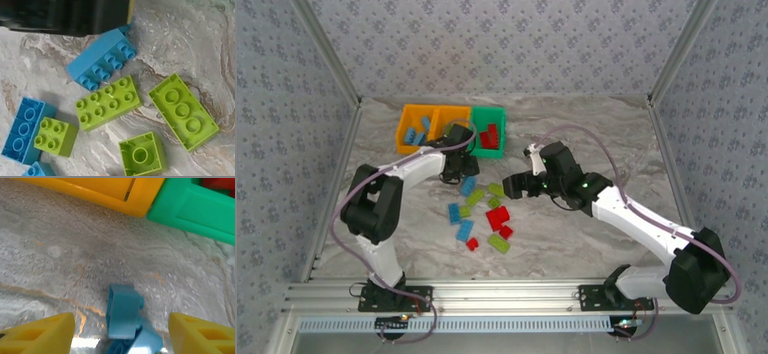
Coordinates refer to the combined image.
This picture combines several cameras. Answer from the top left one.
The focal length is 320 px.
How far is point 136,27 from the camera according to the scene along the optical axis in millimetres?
329

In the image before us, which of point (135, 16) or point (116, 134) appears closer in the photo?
point (116, 134)

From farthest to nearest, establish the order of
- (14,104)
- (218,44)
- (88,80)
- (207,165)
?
(14,104)
(88,80)
(218,44)
(207,165)

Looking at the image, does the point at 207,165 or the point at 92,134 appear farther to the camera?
the point at 92,134

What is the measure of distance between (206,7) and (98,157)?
0.575 ft

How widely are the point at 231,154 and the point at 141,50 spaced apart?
0.433 ft

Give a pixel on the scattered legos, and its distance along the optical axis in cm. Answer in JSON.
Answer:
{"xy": [107, 103], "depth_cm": 30.3}

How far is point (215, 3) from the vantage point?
0.982 ft

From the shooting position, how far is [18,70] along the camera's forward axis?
1.247 feet

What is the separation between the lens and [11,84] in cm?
37.7

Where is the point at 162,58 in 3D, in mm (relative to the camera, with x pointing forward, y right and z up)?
(304, 43, 29)

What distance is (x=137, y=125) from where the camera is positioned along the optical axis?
0.957 ft

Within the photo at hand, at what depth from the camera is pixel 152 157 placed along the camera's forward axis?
0.863 ft

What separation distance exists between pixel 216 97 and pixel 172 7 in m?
0.106

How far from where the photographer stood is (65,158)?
1.026 feet

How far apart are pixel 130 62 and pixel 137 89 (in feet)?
0.101

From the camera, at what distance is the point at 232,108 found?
26.1 centimetres

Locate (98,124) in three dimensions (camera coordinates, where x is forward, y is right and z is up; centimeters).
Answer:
(30.3, -1.8, -3.5)
